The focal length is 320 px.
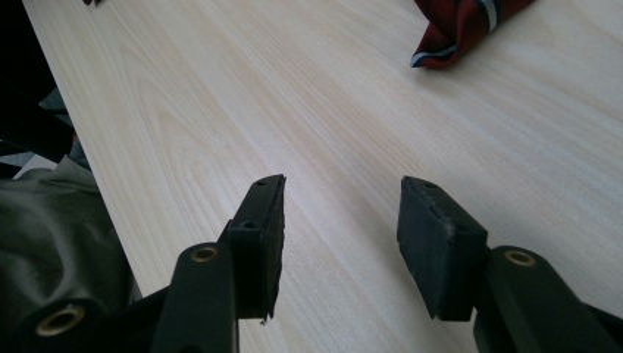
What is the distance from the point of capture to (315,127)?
0.17 meters

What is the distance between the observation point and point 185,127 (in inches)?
8.10

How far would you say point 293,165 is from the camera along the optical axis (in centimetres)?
16.9

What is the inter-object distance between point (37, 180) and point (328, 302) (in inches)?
13.24

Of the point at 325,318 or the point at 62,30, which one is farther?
the point at 62,30

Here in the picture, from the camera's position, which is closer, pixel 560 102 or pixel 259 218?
pixel 259 218

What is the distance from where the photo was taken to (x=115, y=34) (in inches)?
10.37

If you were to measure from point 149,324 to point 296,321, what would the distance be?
0.10m

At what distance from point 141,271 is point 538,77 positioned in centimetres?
22.8

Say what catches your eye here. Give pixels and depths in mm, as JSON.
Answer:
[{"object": "dark cloth", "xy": [50, 243], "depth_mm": 258}]

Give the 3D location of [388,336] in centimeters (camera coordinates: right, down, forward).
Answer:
(3.2, 6.6, 13.2)

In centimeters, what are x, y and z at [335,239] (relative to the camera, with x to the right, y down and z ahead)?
(1.2, 3.0, 15.1)

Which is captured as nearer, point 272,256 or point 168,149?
point 272,256

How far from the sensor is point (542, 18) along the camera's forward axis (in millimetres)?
139

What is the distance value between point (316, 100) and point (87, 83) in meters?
0.21

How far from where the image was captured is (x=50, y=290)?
0.24m

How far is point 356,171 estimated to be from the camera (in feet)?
0.51

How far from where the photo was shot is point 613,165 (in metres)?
0.12
